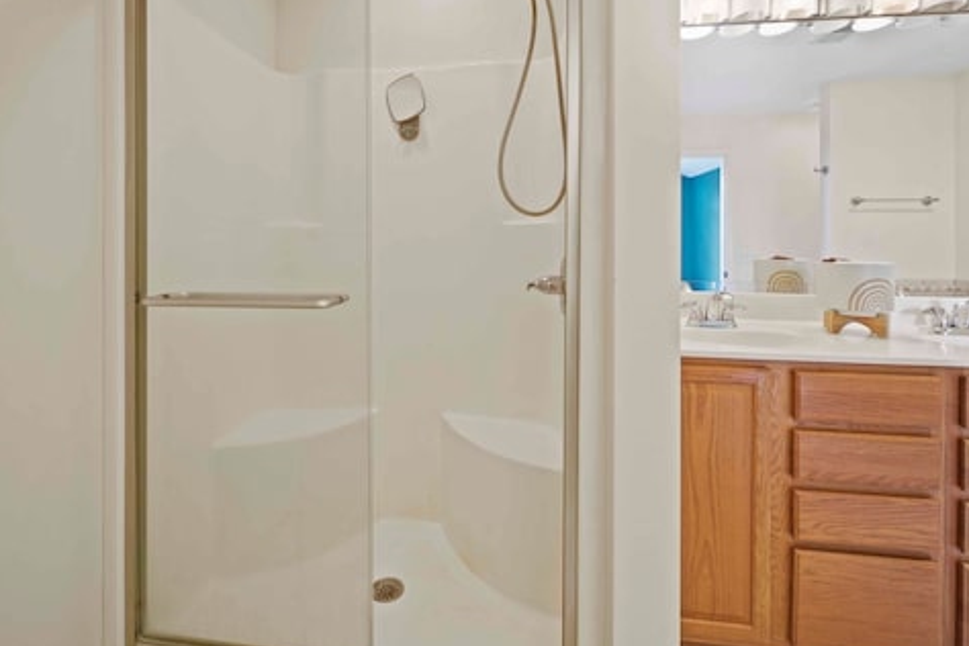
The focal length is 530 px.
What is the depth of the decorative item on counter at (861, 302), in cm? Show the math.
Edge pixels: (815, 291), (897, 291)
Physical size ≈ 29.0 cm
Apparent size = 897 - 815 = 82 px
Distance from the camera = focal length × physical size / apparent size = 530 × 29.0 / 82 = 187.4 cm
